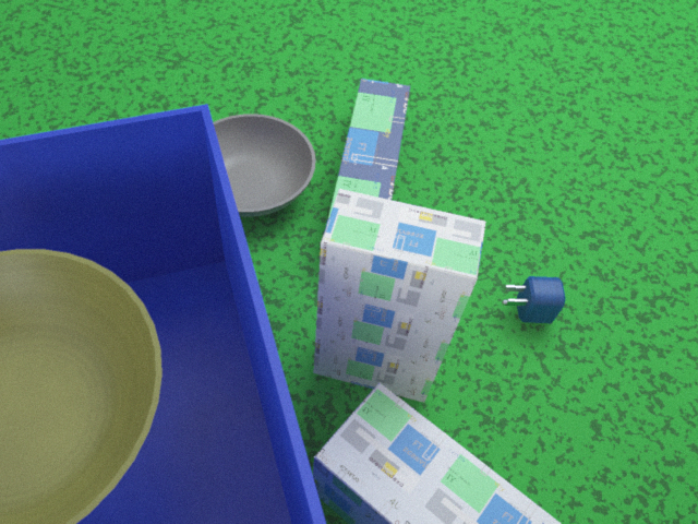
Prompt: Report the depth value at the plug @ (538,299). I need it in centimetres.
Response: Roughly 49.6cm.

Prompt: Is the bowl @ (264,162) nearer the camera than the box @ (392,292) is? Write 1 for yes and 0 for no.
Response: 0

Prompt: Point (149,400) vs point (12,230), which is nearer the lens?
Response: Point (149,400) sits closer.

Prompt: How far off is point (159,4) from the bowl @ (264,162) (centimetres)?
Response: It's about 28.6cm.

Prompt: what depth is point (411,278) at
I need it in centimetres.
Response: I'd estimate 35.6cm.

Prompt: distance from camera to point (159,4) (centimetres)?
Response: Close to 73.8cm.

Prompt: Find the depth of point (363,266). I need it in centimetres.
Response: About 35.7cm.

Prompt: How far does the camera sit from point (386,377) (centimetres)?
Response: 46.1cm, roughly.

